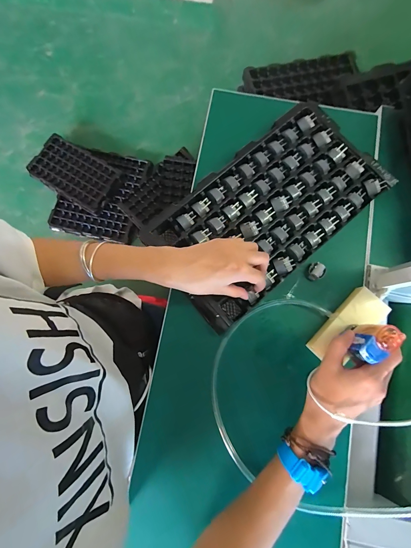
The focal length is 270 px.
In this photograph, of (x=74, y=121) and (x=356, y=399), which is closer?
(x=356, y=399)

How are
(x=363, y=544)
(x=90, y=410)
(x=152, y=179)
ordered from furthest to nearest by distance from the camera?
(x=152, y=179)
(x=363, y=544)
(x=90, y=410)

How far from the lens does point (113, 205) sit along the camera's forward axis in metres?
1.217

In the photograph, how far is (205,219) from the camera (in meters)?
0.419

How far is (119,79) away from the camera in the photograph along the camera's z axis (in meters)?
1.429

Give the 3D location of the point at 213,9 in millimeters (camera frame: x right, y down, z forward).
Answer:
(44, -1431, 1466)

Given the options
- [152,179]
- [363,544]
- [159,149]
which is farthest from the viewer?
[159,149]

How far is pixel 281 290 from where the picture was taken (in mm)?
426

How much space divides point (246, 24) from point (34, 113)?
122.0cm

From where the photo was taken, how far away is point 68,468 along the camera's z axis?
0.226m

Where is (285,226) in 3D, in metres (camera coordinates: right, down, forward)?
(0.124, -0.074, 0.421)

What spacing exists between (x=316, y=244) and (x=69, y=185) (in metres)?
1.165

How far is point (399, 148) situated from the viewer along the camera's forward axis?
0.472 m

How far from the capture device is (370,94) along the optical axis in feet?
1.965

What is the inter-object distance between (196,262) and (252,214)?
0.147m

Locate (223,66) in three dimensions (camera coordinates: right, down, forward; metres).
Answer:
(0.086, -0.998, 1.304)

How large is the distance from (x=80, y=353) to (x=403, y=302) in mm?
497

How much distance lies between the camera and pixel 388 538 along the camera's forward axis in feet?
1.176

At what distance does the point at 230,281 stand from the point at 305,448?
209mm

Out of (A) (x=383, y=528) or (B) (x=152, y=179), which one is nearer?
(A) (x=383, y=528)

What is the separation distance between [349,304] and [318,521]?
317 millimetres

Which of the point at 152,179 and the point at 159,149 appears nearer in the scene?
the point at 152,179

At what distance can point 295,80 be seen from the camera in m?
0.872
